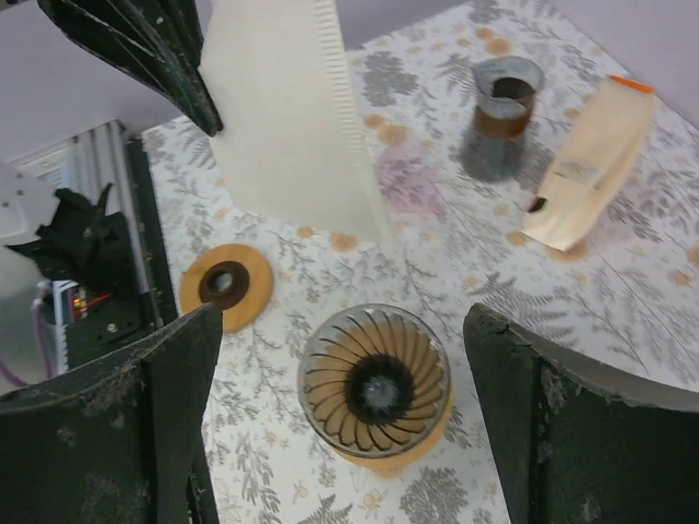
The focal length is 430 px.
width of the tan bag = 7.0 centimetres.
